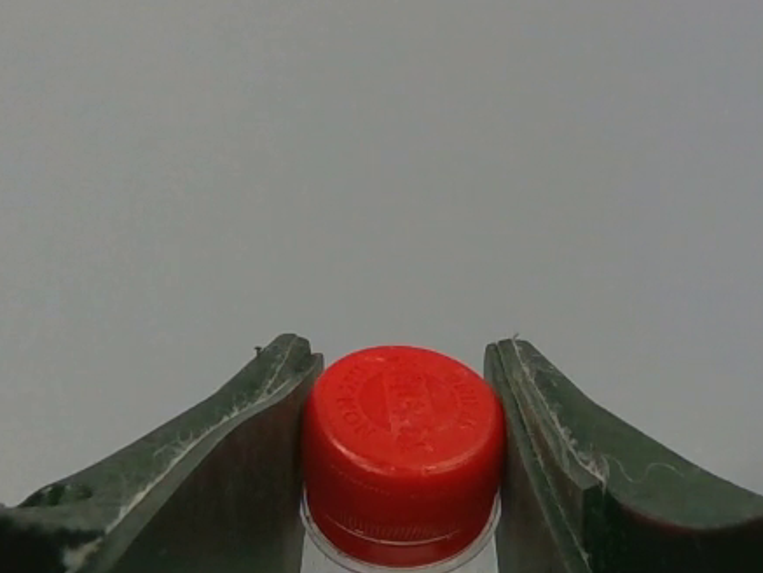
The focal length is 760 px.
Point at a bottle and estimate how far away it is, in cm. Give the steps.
Pixel: (404, 418)
Edge pixels: (302, 513), (496, 513)
Span in the image = 496 - 302 = 194 px
Real span ≈ 3.0 cm
Distance from the camera = focal length × real span / span in the image = 760 × 3.0 / 194 = 11.8 cm
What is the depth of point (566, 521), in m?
0.08
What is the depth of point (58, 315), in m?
0.43
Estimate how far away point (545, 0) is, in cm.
42.9
